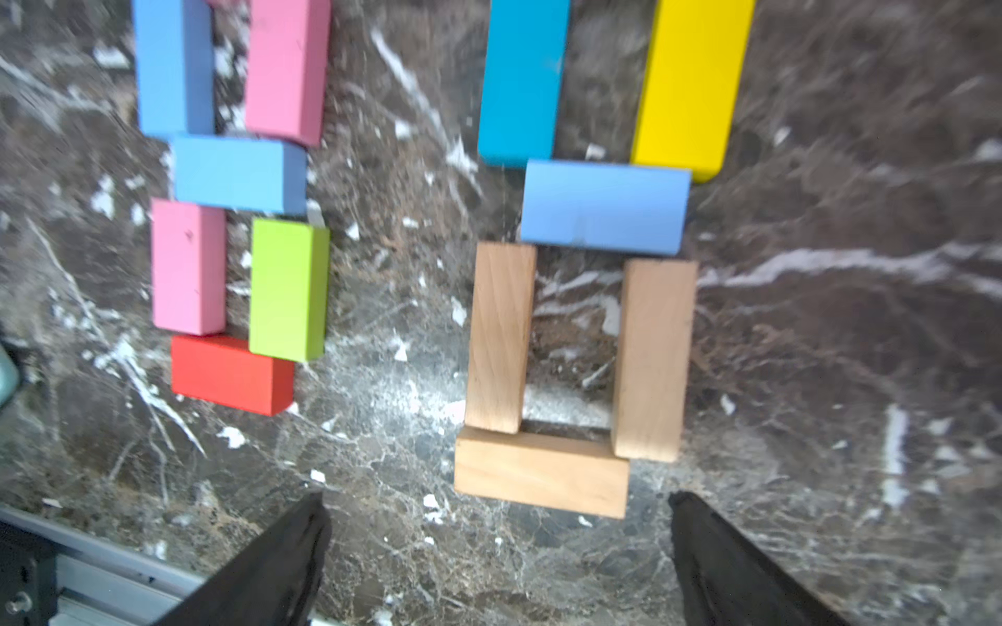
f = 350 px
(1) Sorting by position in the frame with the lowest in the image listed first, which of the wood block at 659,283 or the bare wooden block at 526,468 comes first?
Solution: the bare wooden block
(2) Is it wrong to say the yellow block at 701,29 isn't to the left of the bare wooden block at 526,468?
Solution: no
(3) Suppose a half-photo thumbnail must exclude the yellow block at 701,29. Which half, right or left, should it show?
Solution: left
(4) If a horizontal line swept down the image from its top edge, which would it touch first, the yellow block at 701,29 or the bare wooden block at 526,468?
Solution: the yellow block
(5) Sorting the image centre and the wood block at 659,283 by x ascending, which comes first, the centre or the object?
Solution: the centre
